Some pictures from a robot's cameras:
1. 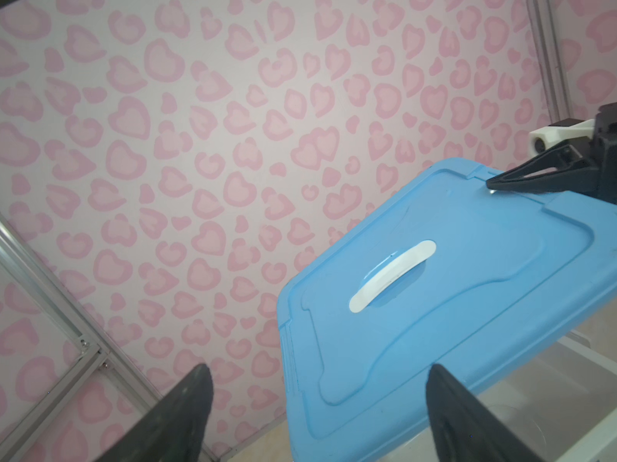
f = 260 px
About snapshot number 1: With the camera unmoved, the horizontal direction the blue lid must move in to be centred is left.
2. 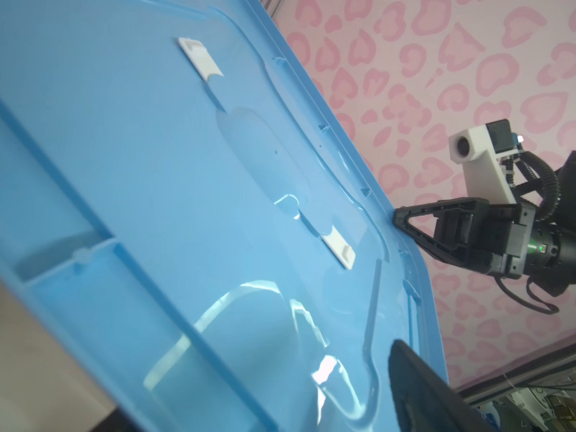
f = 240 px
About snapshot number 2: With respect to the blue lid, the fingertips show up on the right side of the frame.
